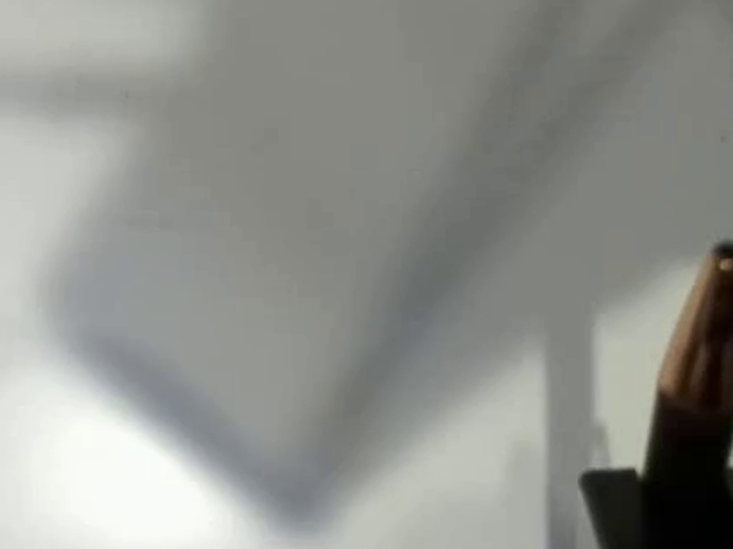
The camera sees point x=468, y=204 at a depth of 257 millimeters.
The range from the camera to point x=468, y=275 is 258 millimeters.
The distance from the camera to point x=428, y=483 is 263 millimeters.
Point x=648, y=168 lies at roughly 259 millimeters from the camera.
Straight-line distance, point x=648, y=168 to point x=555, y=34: 32 millimeters.
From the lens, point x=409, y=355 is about 259 millimeters away.
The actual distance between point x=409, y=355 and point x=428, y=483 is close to 27 millimeters.
